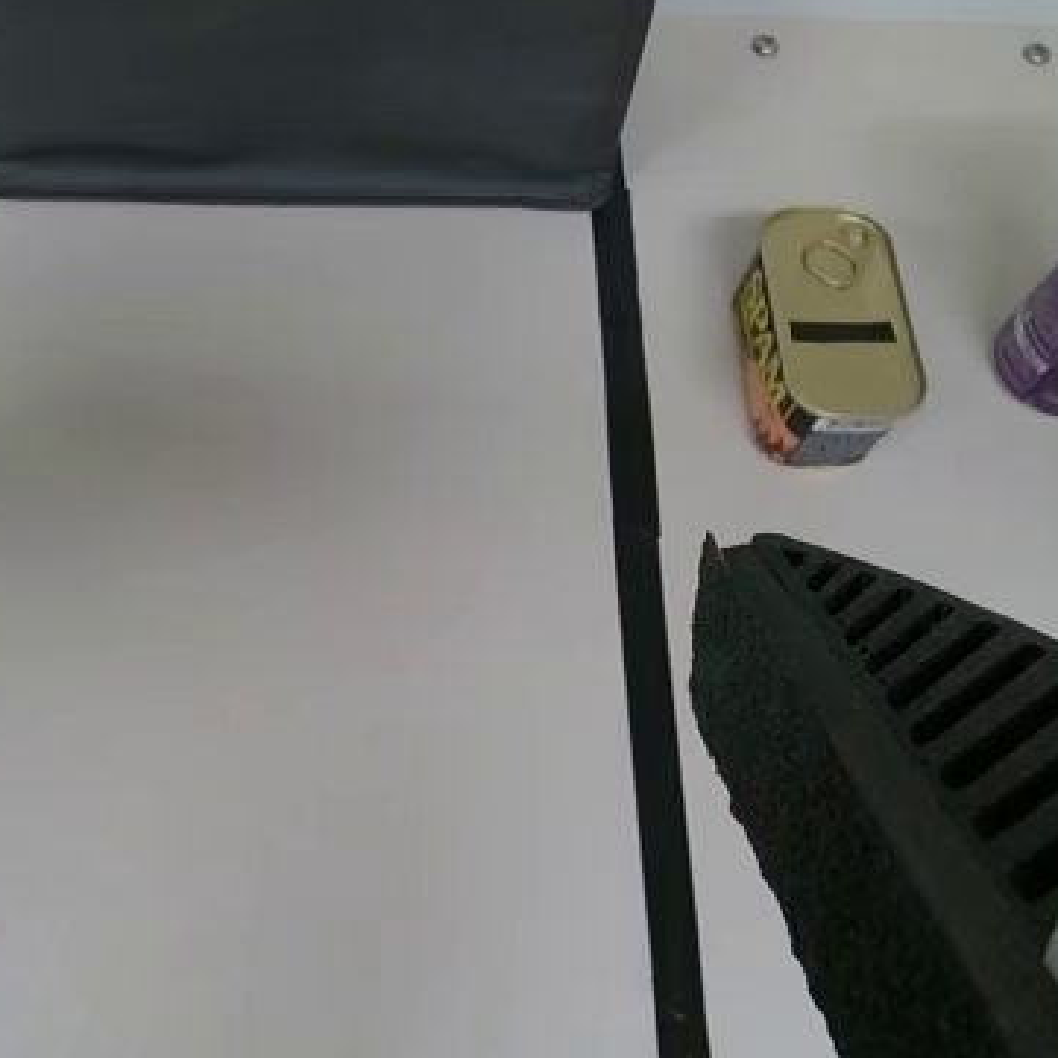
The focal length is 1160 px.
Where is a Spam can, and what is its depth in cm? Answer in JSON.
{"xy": [827, 335], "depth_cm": 46.4}
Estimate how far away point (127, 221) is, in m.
0.542
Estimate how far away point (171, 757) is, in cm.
43.5
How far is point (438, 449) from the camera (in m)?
0.492
